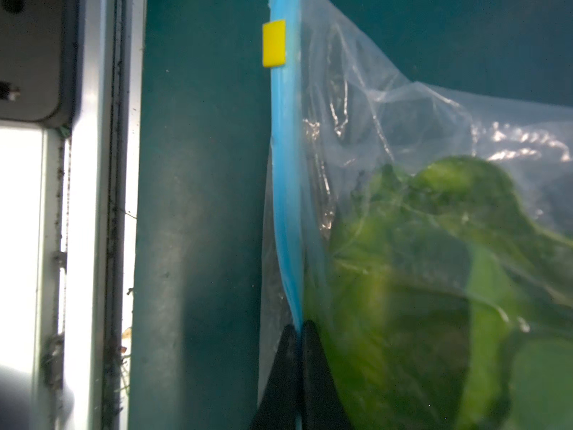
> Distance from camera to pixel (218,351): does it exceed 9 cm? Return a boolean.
true
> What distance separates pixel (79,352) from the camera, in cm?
approx. 10.4 cm
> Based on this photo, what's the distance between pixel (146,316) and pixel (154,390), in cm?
approx. 3.3 cm
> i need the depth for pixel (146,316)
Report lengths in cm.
approx. 11.5 cm
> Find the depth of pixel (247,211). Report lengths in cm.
approx. 12.8 cm
